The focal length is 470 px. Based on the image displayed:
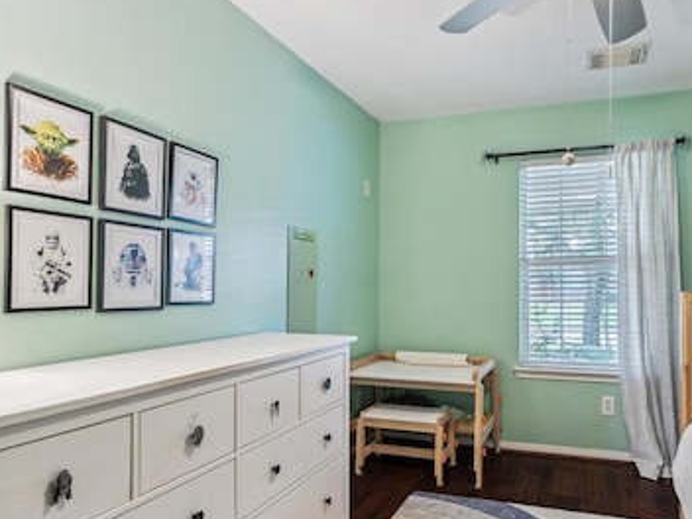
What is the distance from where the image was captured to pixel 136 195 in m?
1.90

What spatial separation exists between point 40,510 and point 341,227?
94.6 inches

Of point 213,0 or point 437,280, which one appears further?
point 437,280

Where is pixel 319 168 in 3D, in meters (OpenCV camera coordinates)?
(-0.13, -0.56, 3.02)

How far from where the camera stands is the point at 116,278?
71.9 inches

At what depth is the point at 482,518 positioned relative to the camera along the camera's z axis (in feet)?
7.45

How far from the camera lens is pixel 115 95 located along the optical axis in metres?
1.83

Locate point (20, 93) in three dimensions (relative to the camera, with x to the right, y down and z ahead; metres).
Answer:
(-0.91, -0.47, 1.56)

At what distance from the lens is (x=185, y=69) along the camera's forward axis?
6.90ft

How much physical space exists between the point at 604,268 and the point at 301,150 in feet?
7.12

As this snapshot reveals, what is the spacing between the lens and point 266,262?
2.55 metres

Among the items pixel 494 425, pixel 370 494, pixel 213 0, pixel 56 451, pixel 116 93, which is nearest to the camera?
pixel 56 451

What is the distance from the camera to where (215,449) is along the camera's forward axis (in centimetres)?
147

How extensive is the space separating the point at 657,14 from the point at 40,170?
261cm

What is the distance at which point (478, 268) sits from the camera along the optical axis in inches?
136

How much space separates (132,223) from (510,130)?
2625 millimetres

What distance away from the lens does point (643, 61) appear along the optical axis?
252cm

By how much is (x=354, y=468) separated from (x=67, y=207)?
2.26 m

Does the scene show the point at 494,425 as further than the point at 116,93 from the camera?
Yes

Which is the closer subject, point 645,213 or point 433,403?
point 645,213

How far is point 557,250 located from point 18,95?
9.80 ft

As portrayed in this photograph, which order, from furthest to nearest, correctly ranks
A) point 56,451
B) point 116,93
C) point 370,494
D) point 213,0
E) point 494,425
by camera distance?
point 494,425, point 370,494, point 213,0, point 116,93, point 56,451

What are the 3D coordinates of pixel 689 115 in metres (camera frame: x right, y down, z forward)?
(2.28, -0.96, 2.82)
